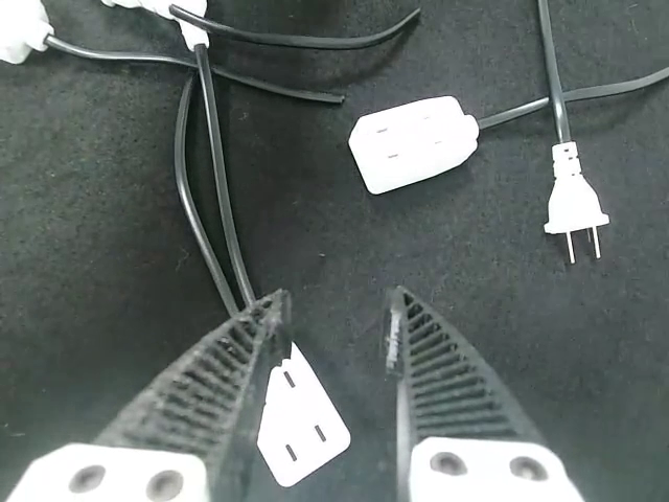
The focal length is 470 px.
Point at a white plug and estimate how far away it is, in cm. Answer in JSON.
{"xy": [402, 145], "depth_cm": 19.6}
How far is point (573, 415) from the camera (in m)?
0.196
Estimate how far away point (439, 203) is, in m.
0.211
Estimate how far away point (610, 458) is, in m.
0.193
